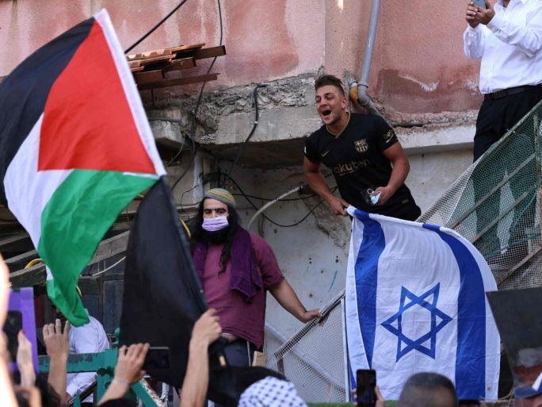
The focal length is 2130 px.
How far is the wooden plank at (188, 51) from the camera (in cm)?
1801.6
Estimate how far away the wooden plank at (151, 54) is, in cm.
1792.2
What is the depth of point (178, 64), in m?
17.953
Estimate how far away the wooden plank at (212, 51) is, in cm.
1820.3
